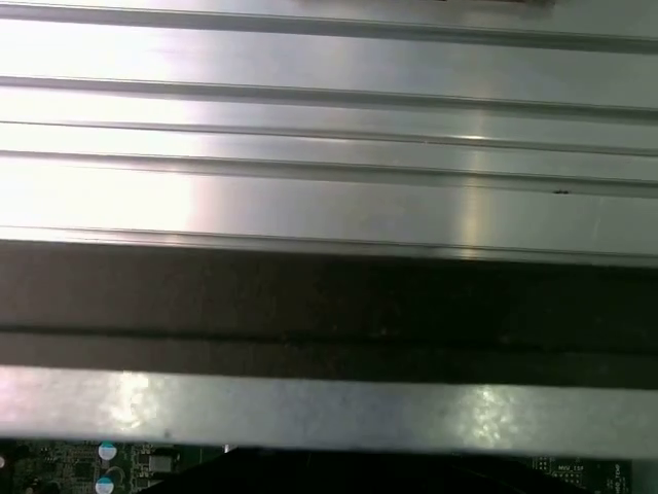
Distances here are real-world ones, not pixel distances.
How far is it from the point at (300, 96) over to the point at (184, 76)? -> approx. 2.5 inches
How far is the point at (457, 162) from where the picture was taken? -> approx. 8.6 inches
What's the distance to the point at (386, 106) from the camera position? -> approx. 8.6 inches
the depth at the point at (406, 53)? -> approx. 8.6 inches
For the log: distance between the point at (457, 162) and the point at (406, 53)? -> approx. 2.6 inches
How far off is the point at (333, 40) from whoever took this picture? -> approx. 8.6 inches
